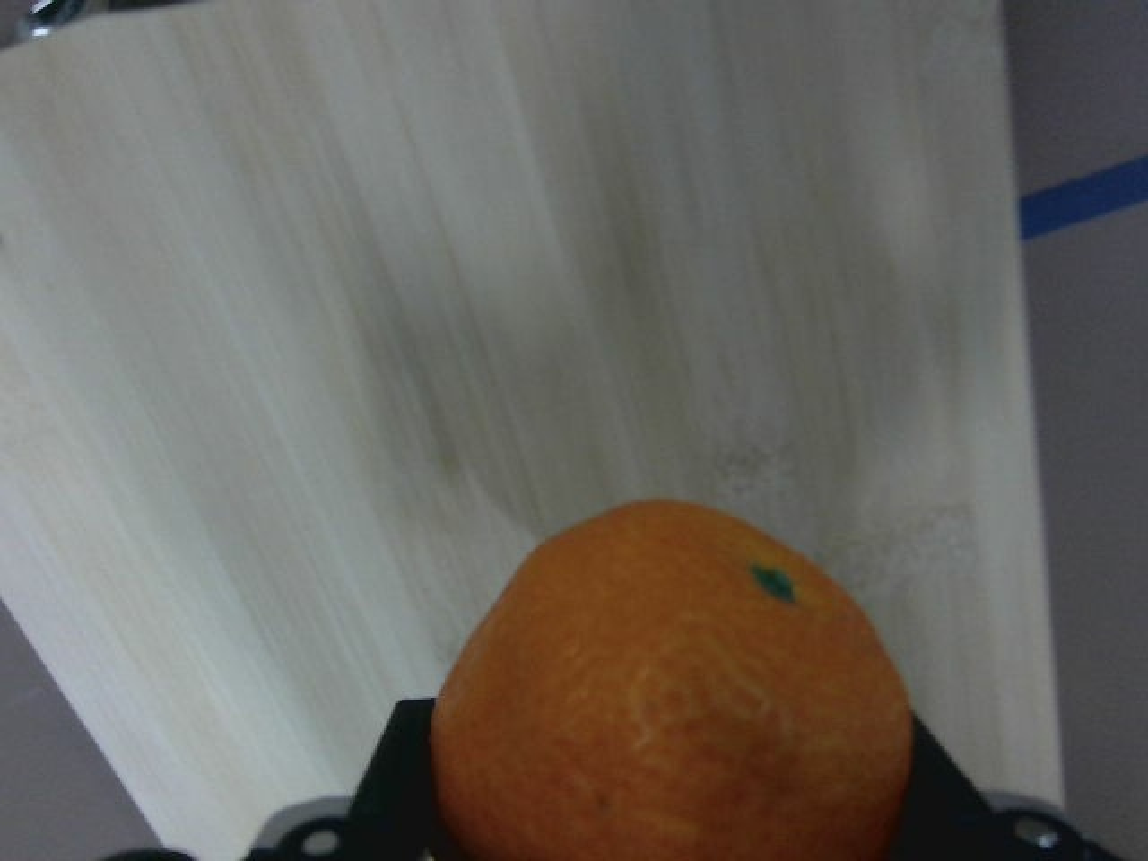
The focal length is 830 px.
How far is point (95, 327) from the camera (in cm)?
16.7
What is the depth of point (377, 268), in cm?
16.5
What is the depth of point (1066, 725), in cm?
24.1
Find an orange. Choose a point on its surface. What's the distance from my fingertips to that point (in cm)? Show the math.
Where the fingertips would meet: pixel (643, 732), depth: about 16.0 cm
Orange: pixel (668, 695), depth: about 12.5 cm
Ahead = object depth - fingertip depth = 12.5 - 16.0 = -3.5 cm
Right of the fingertips: about 0.1 cm
Down from the fingertips: about -1.8 cm
Straight-line distance = sqrt(ahead^2 + right^2 + down^2) = sqrt((-3.5)^2 + 0.1^2 + (-1.8)^2) = 3.9 cm
